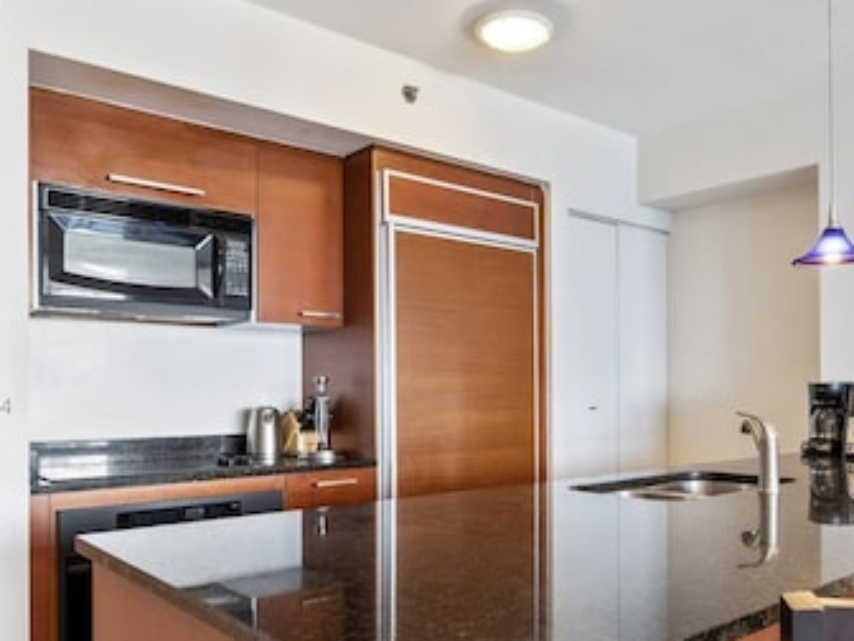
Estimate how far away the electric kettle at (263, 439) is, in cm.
332.4
